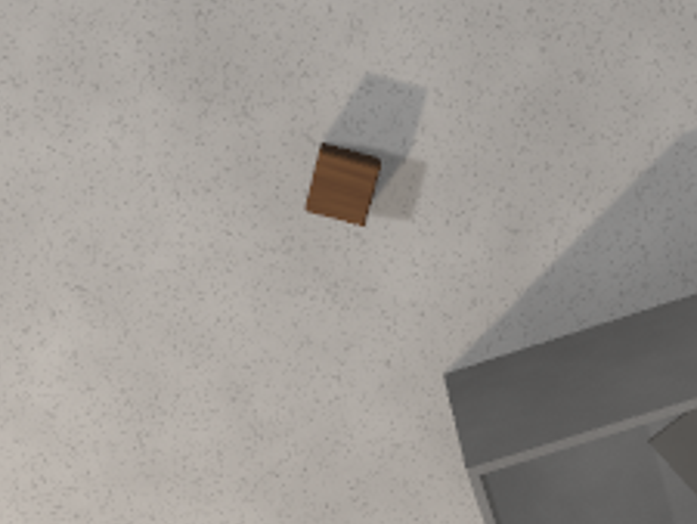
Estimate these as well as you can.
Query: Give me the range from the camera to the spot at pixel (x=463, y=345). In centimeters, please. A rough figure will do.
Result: 41 cm
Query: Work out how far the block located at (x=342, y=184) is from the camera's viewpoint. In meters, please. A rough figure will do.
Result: 0.37 m
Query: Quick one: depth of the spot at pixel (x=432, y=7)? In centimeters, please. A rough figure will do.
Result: 38 cm
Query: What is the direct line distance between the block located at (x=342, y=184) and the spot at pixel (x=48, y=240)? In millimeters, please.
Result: 119 mm
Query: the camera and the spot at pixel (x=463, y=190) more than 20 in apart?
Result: No
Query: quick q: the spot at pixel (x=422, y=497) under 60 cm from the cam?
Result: Yes
